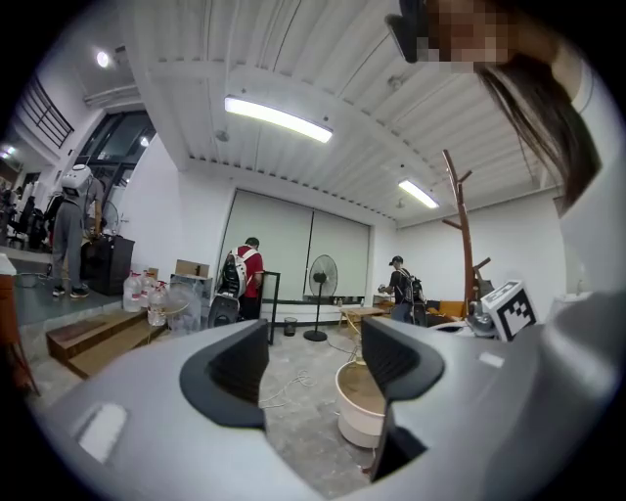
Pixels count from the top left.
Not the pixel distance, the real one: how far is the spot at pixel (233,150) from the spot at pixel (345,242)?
roughly 10ft
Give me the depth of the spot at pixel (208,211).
roughly 8ft
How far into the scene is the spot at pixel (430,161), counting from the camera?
roughly 6ft
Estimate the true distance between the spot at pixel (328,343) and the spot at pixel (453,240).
roughly 12ft
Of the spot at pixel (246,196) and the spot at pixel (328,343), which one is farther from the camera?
the spot at pixel (246,196)
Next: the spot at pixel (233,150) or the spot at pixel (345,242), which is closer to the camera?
the spot at pixel (233,150)
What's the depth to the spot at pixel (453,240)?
roughly 9ft
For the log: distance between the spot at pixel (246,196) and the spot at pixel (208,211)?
roughly 3ft
